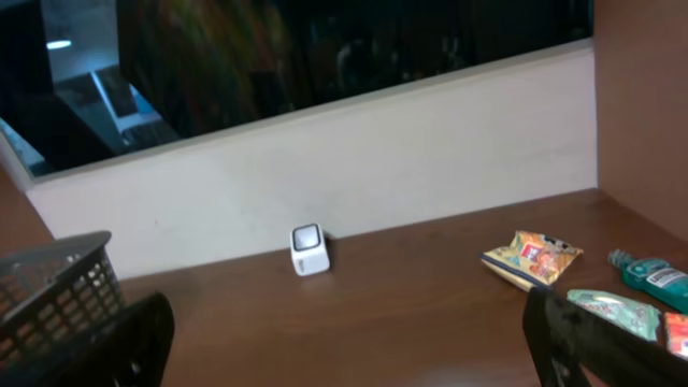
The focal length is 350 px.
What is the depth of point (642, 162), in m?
0.750
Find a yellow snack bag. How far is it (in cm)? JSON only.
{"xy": [531, 262], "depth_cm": 66.2}
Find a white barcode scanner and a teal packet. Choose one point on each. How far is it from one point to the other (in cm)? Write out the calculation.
White barcode scanner: at (309, 257), depth ≈ 87.9 cm
Teal packet: at (629, 313), depth ≈ 53.0 cm
Gap in the image plane ≈ 52.3 cm
Depth gap = 87.9 - 53.0 = 34.9 cm
Total distance = √(gap in the image plane² + depth gap²) = √(52.3² + 34.9²) = 62.9 cm
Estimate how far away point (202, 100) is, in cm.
94.0
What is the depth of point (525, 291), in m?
0.668
